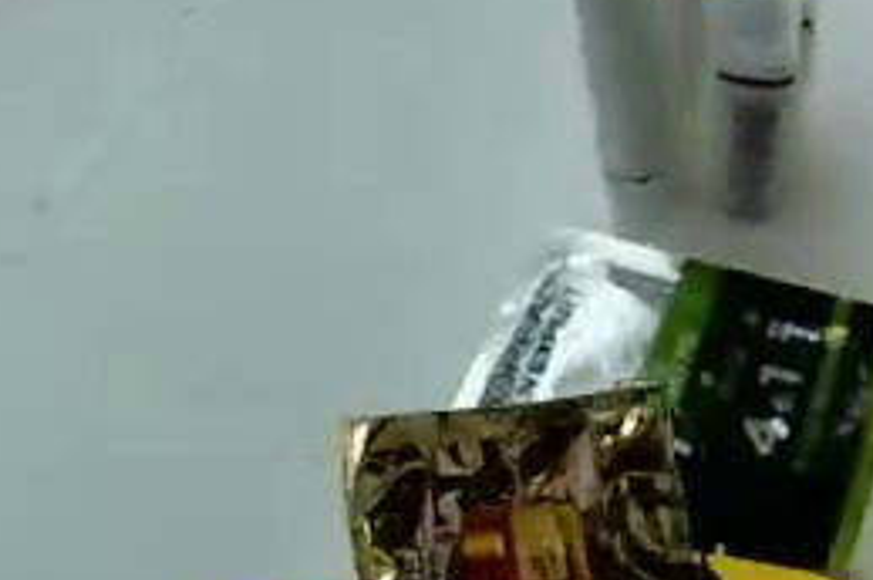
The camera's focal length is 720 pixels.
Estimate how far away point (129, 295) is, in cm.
35.4
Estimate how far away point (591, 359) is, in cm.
27.0
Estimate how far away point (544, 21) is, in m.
0.40
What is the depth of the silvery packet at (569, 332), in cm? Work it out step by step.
Physical size ≈ 6.4 cm
Endpoints: (503, 309), (650, 360)
Apparent size = √((650 - 503)² + (360 - 309)²) = 156 px
Distance from the camera = focal length × physical size / apparent size = 720 × 6.4 / 156 = 29.5 cm
